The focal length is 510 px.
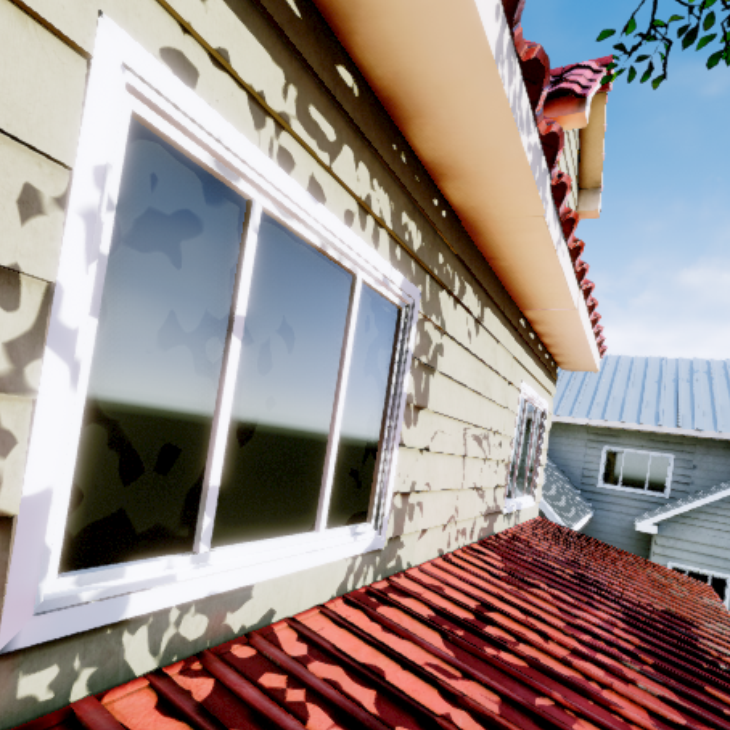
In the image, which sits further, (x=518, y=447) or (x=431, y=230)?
(x=518, y=447)

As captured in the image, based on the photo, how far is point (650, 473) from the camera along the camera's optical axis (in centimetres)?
1754

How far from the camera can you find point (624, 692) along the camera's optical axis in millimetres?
2369

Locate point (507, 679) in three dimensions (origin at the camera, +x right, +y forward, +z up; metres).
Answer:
(0.59, 2.10, -1.32)

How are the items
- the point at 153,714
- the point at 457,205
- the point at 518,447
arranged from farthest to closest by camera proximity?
the point at 518,447 → the point at 457,205 → the point at 153,714

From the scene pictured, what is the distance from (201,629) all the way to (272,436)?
0.70 m

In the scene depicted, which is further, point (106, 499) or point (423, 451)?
point (423, 451)

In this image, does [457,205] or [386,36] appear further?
[457,205]

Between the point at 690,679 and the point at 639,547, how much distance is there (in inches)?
649

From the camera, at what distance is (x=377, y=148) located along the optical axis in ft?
7.67

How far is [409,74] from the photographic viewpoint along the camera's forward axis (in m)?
2.18

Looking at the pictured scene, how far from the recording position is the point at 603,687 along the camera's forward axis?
7.82 feet

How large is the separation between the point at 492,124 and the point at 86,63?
5.84 ft

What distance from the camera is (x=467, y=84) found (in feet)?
7.24

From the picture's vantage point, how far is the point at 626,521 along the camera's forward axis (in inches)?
688

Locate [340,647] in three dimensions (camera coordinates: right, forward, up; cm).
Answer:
(-10, 185, -107)

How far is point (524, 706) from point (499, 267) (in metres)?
3.05

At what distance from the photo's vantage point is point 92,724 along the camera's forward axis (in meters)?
1.06

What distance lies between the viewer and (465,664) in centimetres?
206

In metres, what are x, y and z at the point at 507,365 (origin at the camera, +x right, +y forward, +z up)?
(1.28, 4.93, -0.04)

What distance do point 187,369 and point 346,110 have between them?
4.06ft

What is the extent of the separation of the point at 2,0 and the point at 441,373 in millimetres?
2751

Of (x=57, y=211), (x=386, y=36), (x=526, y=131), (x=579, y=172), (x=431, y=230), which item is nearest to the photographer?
(x=57, y=211)
